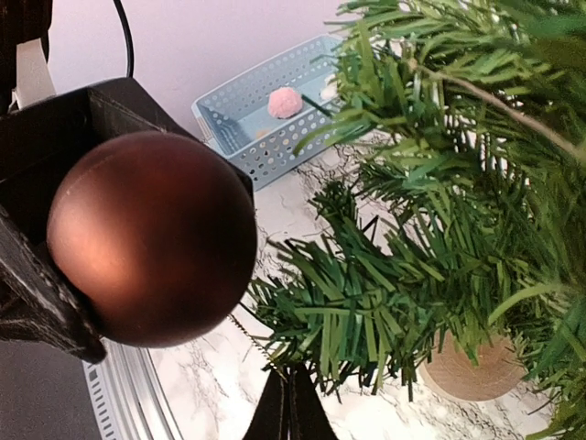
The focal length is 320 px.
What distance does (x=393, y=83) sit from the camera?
7.3cm

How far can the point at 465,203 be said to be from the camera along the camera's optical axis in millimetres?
97

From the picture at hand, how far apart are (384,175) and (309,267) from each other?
0.403ft

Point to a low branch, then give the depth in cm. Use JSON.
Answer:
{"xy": [385, 293], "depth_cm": 8.7}

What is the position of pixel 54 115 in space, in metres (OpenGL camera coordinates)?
(-0.083, 0.036, -0.088)

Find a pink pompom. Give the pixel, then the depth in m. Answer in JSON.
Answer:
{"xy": [285, 103], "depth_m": 0.512}

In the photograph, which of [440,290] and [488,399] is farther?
[488,399]

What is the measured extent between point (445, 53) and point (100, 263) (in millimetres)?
91

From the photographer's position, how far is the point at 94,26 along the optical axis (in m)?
0.394

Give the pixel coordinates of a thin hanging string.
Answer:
(253, 340)

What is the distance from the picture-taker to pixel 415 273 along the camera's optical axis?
0.088 m

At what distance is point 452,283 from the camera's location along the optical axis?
89 millimetres

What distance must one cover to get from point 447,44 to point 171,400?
0.396 meters

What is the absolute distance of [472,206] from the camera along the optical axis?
0.097m

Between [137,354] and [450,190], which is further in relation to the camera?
[137,354]

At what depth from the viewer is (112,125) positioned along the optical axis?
96 millimetres

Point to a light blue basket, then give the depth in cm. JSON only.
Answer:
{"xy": [262, 110], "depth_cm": 57.5}

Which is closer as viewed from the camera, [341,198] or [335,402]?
[341,198]

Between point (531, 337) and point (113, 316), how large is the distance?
0.157 meters

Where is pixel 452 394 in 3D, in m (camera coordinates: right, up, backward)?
(0.132, -0.139, -0.198)

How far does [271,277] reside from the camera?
0.370m

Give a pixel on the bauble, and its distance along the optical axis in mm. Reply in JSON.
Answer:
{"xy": [151, 238], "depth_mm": 47}
